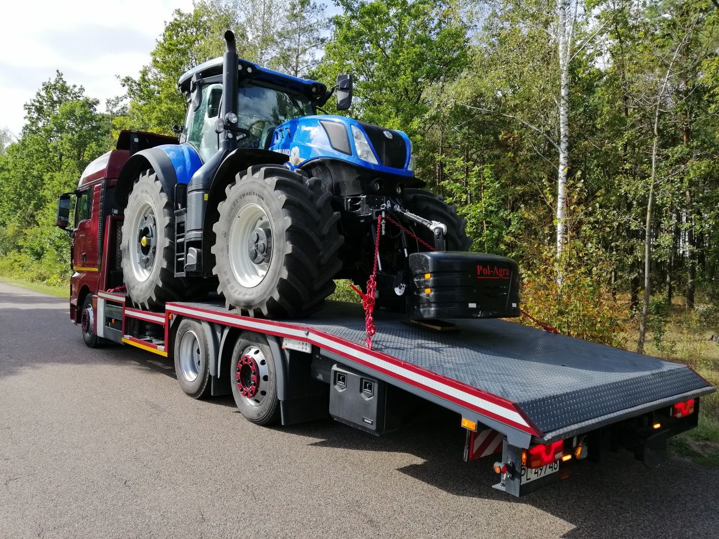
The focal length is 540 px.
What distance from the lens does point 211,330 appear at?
214 inches

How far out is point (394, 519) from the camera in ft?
10.6

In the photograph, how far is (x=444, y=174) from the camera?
2117cm

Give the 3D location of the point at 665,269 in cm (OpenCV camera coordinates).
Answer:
(1231, 1, 2155)

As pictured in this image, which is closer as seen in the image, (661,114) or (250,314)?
(250,314)

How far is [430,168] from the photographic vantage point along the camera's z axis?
66.7 feet

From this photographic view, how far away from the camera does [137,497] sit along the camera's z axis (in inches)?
134

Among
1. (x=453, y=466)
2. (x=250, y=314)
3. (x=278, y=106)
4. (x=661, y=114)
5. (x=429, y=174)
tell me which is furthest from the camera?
(x=429, y=174)

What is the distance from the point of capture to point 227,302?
5211 millimetres

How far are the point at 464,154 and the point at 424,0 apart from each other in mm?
5711

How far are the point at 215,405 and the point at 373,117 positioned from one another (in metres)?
12.4

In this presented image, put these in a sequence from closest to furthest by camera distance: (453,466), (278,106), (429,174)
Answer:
(453,466)
(278,106)
(429,174)

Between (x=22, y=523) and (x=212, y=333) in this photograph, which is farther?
(x=212, y=333)

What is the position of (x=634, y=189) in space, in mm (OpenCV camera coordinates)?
(5965, -1737, 11617)

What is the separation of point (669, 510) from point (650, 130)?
33.5 ft

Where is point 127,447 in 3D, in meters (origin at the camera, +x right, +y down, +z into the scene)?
(-1.85, 1.42, 4.26)

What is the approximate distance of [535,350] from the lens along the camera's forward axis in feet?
14.0

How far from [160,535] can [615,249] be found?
17.9m

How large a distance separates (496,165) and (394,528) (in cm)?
1792

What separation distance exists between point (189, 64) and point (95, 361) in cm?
1856

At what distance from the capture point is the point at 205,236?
567cm

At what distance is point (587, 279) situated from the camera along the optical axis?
7352 mm

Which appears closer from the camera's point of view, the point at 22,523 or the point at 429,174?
the point at 22,523
